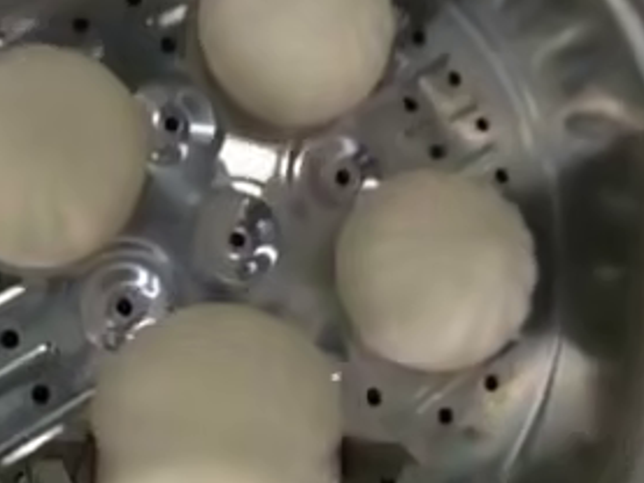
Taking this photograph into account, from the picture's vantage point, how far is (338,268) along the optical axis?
0.967 ft

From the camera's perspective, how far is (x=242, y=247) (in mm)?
295

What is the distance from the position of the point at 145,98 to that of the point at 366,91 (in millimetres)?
83

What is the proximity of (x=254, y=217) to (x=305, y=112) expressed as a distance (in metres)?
0.044

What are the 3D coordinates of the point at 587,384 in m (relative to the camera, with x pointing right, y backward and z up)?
(0.090, -0.286, -0.050)

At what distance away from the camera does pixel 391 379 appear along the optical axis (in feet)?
0.987

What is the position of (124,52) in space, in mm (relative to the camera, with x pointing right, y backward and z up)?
(-77, -294, 73)

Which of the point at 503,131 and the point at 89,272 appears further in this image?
the point at 503,131

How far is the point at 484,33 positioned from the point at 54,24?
0.168 meters

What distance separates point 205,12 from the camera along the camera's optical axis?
0.926 feet

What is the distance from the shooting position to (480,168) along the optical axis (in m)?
0.319

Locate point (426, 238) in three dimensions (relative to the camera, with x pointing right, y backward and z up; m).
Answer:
(0.035, -0.282, 0.001)

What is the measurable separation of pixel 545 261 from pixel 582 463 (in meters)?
0.077

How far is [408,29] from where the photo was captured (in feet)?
1.066

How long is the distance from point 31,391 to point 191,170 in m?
0.102

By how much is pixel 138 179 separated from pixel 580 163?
163 mm

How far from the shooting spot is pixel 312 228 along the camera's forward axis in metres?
0.305

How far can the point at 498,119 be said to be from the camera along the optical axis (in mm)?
322

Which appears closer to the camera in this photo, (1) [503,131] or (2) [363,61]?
(2) [363,61]

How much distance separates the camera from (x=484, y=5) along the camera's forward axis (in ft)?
1.045
